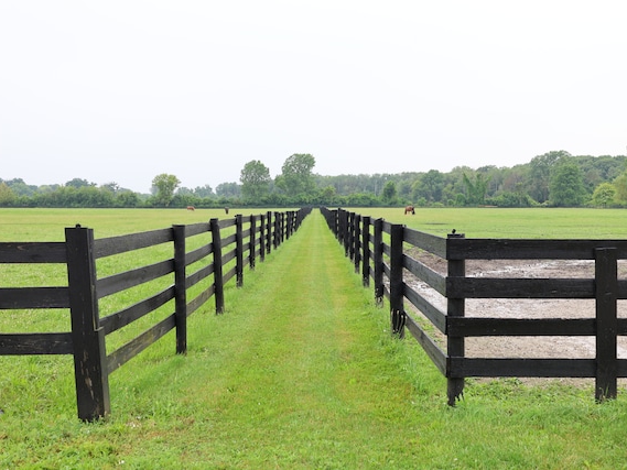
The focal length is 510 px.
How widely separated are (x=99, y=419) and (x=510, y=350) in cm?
474

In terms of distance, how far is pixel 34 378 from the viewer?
5.48 m

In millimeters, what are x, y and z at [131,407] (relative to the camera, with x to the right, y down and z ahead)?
(-1604, 1529, 4553)

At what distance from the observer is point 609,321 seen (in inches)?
167

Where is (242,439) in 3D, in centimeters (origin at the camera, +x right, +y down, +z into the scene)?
(-54, 157, 392)

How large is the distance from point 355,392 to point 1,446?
291 cm

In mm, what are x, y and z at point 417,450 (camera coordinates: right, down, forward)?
(747, 1558, 3655)

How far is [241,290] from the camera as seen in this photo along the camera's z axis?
10.5 meters

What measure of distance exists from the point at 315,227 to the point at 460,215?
27516 mm

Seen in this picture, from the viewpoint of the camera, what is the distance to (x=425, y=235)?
17.7ft

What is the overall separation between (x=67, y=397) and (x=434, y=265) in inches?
435

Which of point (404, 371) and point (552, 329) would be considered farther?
point (404, 371)

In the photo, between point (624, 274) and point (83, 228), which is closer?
point (83, 228)

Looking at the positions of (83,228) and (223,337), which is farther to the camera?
(223,337)

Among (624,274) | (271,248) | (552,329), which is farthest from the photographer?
(271,248)

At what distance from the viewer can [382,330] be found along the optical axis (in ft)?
23.4

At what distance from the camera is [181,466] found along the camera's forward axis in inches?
138

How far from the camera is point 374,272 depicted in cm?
919

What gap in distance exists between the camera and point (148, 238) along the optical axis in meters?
5.63

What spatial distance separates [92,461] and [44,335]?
4.16 ft

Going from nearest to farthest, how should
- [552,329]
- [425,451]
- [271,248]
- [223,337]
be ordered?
[425,451] → [552,329] → [223,337] → [271,248]

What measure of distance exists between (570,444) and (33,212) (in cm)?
8590

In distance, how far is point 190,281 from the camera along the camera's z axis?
6.92 m
